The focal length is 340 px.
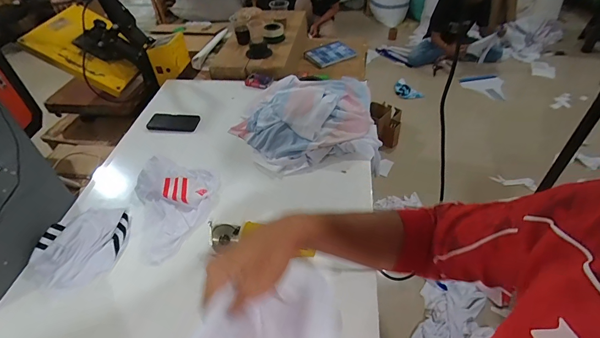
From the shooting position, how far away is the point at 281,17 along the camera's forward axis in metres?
1.57

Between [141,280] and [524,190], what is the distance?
6.430ft

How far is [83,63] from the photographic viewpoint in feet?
4.32

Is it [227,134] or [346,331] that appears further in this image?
[227,134]

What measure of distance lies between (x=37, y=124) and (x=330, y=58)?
117.8cm

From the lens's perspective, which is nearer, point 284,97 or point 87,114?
point 284,97

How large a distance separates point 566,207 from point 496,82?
2.59 meters

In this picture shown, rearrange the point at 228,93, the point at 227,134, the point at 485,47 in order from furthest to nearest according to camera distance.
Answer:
1. the point at 485,47
2. the point at 228,93
3. the point at 227,134

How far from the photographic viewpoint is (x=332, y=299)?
0.62 meters

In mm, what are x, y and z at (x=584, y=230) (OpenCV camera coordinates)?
(199, 43, 239)

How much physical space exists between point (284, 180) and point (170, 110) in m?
0.52

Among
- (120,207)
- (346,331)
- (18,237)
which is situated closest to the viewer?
(346,331)

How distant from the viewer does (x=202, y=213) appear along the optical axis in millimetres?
857

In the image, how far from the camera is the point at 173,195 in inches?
34.89

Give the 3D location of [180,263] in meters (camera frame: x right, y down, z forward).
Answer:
(-0.265, 0.210, 0.753)

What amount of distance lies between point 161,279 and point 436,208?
1.897 ft

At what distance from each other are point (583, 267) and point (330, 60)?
1493mm

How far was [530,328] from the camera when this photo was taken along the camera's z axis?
0.23m

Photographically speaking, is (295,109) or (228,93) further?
(228,93)

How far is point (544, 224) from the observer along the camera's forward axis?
271 mm

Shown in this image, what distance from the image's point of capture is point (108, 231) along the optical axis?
0.82 meters

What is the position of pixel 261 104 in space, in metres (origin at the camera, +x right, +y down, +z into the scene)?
(-0.124, -0.207, 1.102)

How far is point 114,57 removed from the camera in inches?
55.08
